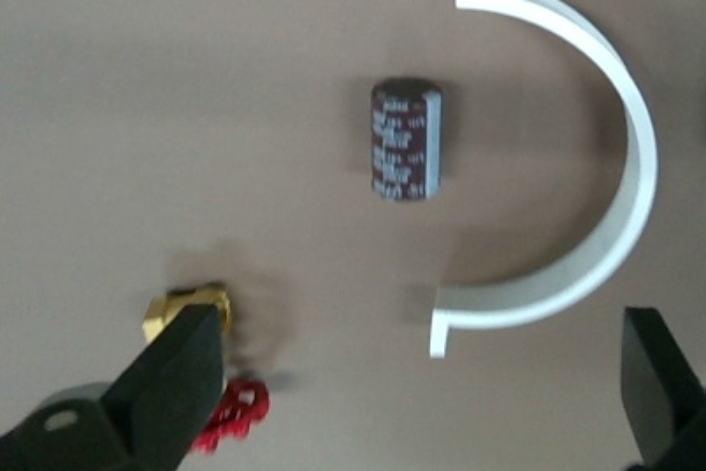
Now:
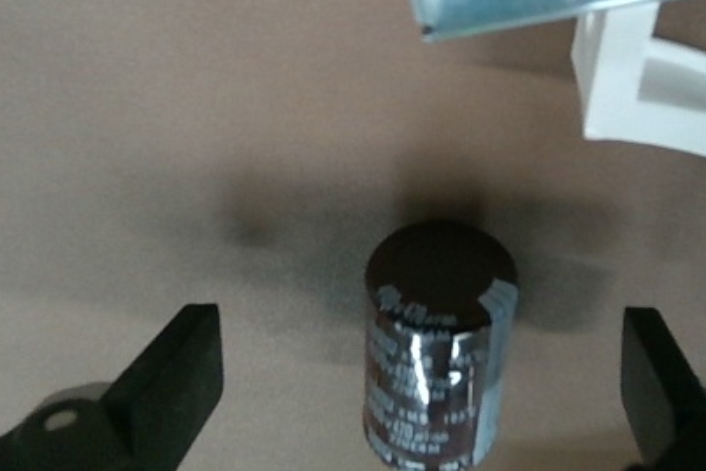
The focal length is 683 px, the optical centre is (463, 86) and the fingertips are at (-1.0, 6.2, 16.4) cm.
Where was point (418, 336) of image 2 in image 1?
[394, 109]
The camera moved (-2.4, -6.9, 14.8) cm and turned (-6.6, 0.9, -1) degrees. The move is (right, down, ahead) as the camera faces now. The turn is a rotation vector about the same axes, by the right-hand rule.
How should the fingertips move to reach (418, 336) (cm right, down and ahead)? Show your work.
In image 1: (394, 109)
Lens distortion: small
Corrected for the turn = (394, 109) rotated by (6.6, -0.9, 1) degrees = (383, 29)
Parallax in y = 29 - 336 = -307 px
Pixels from centre = 29 - 86 = -57 px
Depth = (focal length * move down - pixels from centre * move ahead) / parallax = (683 * (-6.9) - (-57) * 14.8) / (-307) = (-4712.7 - (-843.6)) / (-307) = -3869.1 / (-307) = 12.6 cm
Right of the camera = (x - centre x) * depth / focal length = (418 - 463) * 12.6 / 683 = -0.8 cm
Down from the camera = (y - centre y) * depth / focal length = (336 - 86) * 12.6 / 683 = 4.6 cm
From the fingertips = (right, down, depth) - fingertips = (-0.8, 4.6, 12.6) - (-1.0, 6.2, 16.4) = (0.2, -1.6, -3.8) cm
Between the fingers? no
